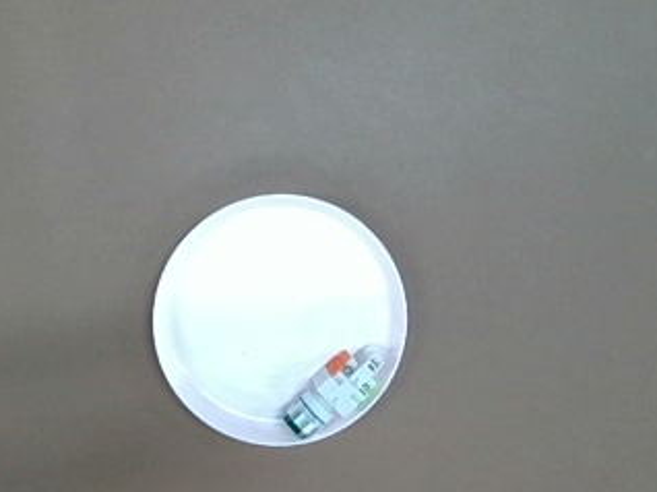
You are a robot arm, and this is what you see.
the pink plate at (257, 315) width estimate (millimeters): 187
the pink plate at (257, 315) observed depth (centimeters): 59.8
